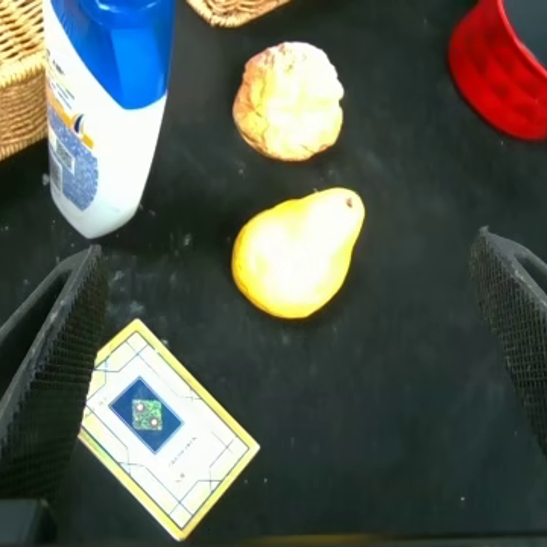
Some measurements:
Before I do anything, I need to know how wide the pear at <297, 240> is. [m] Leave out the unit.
0.064
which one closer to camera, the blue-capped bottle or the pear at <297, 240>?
blue-capped bottle
